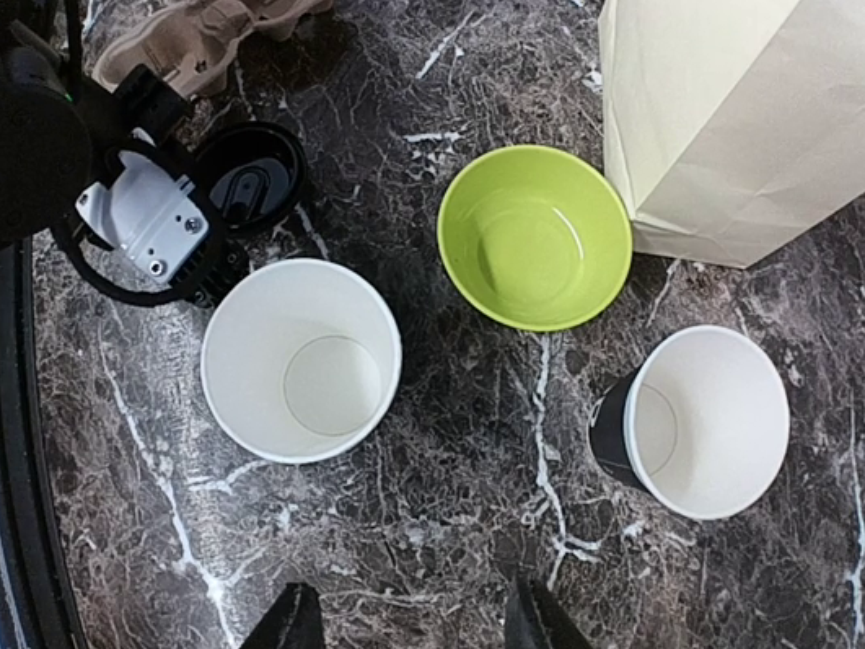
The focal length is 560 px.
How far do the fingertips need to slide left or right to match up with the cream paper bag at (x=777, y=61), in mm? A rough figure will do.
Right by 129 millimetres
Distance the end effector must still advance to come level with the cream paper bag at (x=777, y=61), in mm? A rough figure will do.
118 millimetres
How far is the cream paper bag at (x=777, y=61) displaced vertically from the end effector's aim, in the end effector frame, in mm? A rough figure will do.
Up by 105 millimetres
